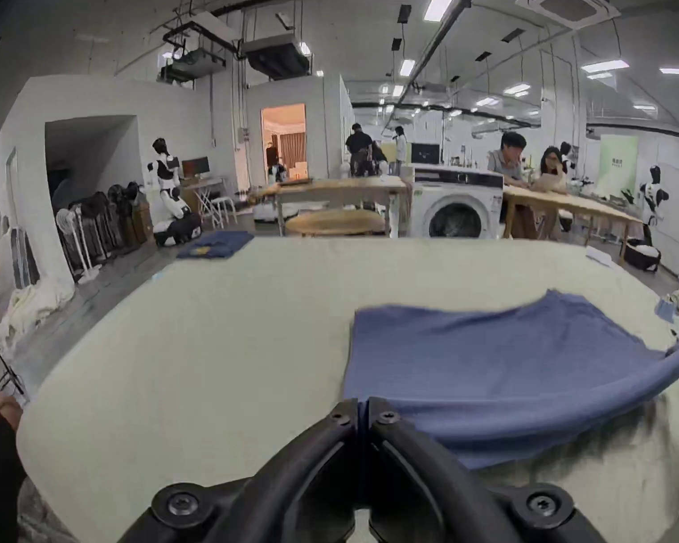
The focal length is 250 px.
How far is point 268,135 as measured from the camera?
5.95m

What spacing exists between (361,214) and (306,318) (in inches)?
64.30

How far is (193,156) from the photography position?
15.429 ft

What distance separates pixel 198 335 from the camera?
47.0 cm

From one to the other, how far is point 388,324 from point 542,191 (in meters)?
2.09

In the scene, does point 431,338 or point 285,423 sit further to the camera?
point 431,338

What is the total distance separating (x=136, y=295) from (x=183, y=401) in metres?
0.53

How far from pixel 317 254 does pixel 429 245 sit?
42.1 cm

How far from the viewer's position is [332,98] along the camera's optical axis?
5.24 metres

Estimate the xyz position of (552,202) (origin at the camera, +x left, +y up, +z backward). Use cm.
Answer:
(-139.6, 49.5, -125.4)

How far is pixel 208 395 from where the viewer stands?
335 millimetres

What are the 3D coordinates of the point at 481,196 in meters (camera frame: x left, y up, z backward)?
(-0.843, 0.465, -1.328)

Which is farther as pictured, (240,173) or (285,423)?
(240,173)

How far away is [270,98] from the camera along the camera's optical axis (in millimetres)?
5275

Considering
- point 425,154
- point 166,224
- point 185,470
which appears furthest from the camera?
point 425,154

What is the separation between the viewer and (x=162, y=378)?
1.173 ft

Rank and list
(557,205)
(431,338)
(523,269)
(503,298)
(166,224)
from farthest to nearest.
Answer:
(166,224)
(557,205)
(523,269)
(503,298)
(431,338)

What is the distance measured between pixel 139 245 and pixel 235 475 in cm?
474.4

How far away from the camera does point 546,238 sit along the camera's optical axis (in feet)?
6.36

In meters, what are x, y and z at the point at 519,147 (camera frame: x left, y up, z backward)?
(-1.575, 1.152, -1.725)

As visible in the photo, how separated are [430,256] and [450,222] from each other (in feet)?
2.60

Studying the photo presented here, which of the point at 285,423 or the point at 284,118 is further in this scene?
the point at 284,118

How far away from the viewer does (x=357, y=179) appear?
1.75 metres
